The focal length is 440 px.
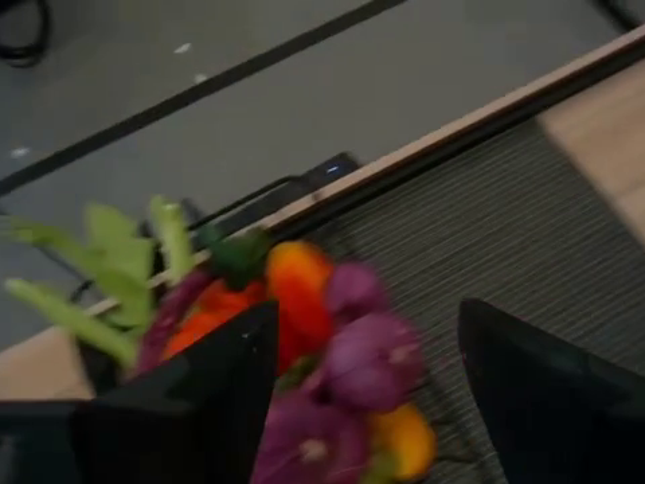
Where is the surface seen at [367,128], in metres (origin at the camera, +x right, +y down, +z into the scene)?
(0.156, -0.390, 1.496)

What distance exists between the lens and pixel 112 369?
0.435 m

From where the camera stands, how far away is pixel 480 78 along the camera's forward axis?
152.1 cm

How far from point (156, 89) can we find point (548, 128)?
60.37 inches

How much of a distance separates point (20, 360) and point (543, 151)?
61.5cm

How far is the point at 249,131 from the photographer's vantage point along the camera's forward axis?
1.546 metres

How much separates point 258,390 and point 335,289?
215 millimetres

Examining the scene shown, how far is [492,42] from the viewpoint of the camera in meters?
1.575

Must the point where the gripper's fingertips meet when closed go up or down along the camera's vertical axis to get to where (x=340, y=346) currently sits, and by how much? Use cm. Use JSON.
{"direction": "down", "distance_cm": 4.3}

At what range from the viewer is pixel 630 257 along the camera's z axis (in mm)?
434

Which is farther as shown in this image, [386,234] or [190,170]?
[190,170]

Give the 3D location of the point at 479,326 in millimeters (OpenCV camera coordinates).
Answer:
(34, 18, 93)

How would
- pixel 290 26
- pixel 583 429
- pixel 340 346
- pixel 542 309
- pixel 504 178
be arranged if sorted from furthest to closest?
1. pixel 290 26
2. pixel 504 178
3. pixel 542 309
4. pixel 340 346
5. pixel 583 429

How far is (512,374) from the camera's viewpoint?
0.262ft

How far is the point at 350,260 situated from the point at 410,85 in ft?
4.117

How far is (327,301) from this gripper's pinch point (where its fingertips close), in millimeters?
195

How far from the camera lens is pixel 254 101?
5.218ft

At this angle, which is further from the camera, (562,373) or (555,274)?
(555,274)

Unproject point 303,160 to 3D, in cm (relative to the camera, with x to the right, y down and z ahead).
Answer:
(-6.5, -27.5, 147.8)

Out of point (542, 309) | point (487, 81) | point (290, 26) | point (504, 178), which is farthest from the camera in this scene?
point (290, 26)

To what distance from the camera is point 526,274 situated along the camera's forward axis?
0.439 m

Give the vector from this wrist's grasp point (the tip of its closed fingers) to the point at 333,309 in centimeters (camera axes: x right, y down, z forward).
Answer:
(-0.6, 2.6, 18.8)

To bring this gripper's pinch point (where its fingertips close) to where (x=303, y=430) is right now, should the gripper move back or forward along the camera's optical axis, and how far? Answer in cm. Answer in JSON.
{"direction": "forward", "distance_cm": 14.0}

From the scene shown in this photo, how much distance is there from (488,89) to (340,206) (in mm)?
1268

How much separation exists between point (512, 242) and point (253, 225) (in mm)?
279

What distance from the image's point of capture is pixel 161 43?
1.743m

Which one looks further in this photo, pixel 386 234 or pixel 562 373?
pixel 386 234
